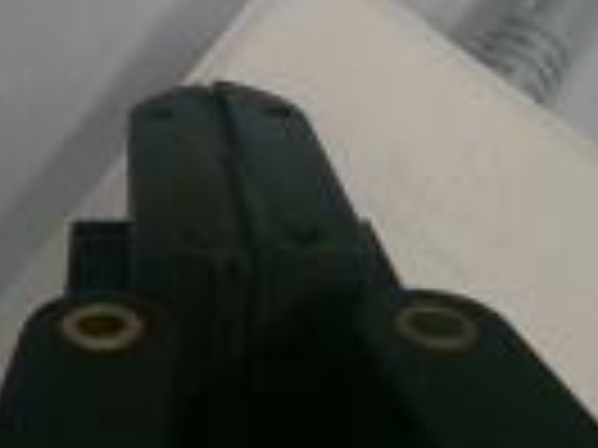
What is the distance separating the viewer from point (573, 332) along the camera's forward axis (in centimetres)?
13.0

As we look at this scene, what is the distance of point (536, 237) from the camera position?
0.131 metres

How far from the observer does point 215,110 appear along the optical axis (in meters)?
0.100

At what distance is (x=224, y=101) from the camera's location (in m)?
0.100

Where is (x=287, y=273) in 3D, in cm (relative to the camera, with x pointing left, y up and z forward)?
(0.1, -0.4, 8.0)

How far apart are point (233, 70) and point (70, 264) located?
47 millimetres

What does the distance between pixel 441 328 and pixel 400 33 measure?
65mm

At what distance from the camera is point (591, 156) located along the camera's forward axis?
13.6 centimetres

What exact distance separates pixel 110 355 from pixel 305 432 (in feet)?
0.069

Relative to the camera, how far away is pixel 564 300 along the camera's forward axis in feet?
0.427

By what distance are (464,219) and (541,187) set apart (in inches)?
0.45

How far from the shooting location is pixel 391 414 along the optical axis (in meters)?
0.070

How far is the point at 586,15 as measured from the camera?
6.92 inches

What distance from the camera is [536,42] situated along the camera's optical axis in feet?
0.559

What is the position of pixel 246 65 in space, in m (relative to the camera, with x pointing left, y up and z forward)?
(0.007, 0.021, 0.128)

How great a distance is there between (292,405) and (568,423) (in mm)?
24

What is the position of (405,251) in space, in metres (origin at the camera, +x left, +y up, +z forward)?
(-0.012, -0.003, 0.127)

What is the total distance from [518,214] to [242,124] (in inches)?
1.95
